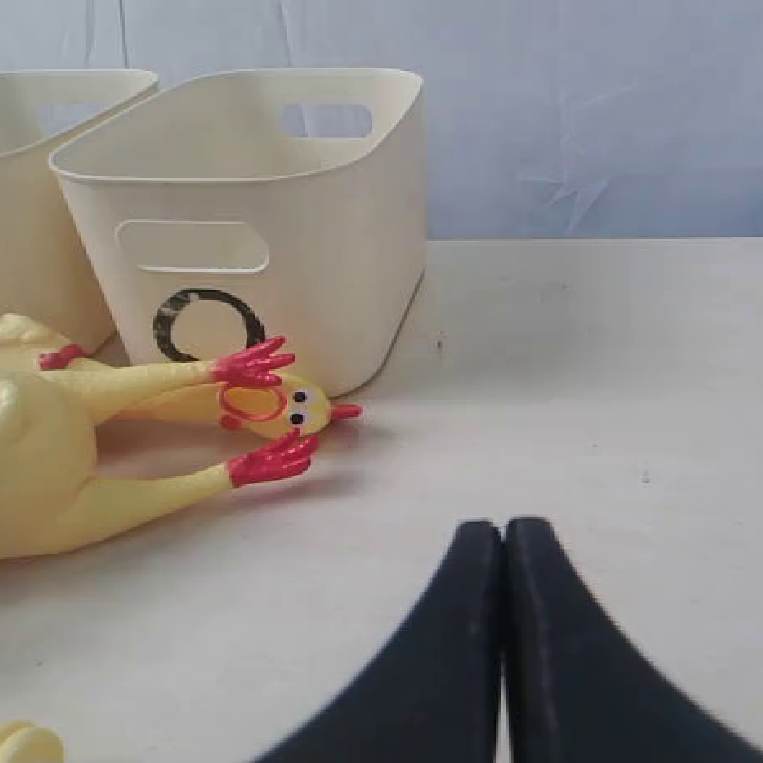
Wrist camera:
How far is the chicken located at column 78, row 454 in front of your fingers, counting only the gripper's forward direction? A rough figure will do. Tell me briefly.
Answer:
9 inches more.
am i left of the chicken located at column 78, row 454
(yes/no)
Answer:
no
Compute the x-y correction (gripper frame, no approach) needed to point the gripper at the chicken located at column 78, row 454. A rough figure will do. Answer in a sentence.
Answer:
Move 8 inches to the left and 4 inches down.
